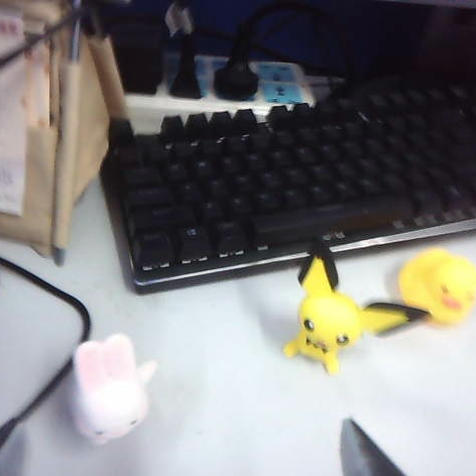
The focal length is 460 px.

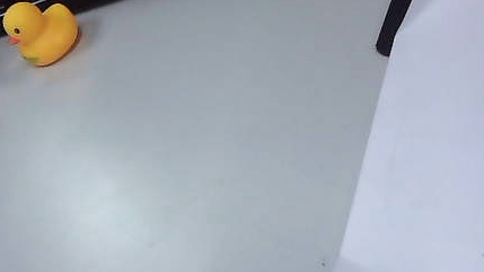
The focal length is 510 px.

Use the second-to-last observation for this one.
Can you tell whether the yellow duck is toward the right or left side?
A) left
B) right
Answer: B) right
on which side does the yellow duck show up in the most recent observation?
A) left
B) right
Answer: A) left
